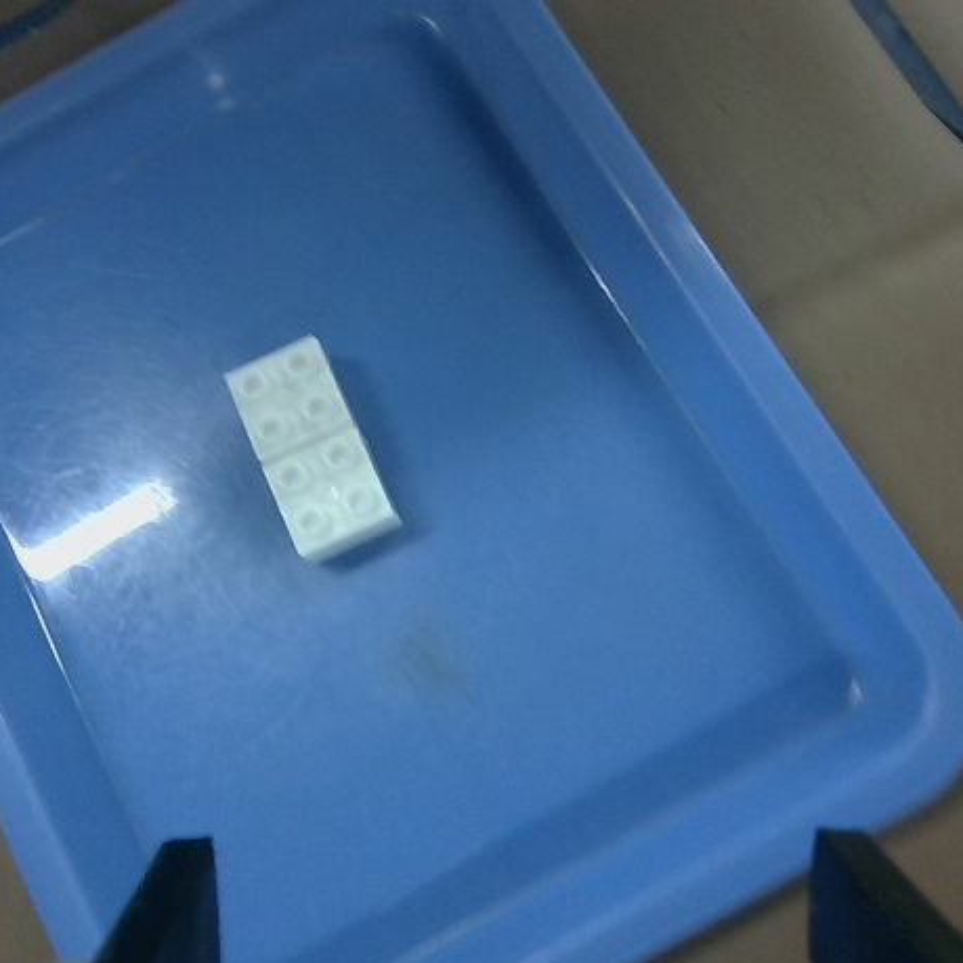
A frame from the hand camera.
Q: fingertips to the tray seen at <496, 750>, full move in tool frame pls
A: right: 0.6 centimeters; down: 3.3 centimeters; forward: 13.5 centimeters
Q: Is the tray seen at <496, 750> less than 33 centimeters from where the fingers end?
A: yes
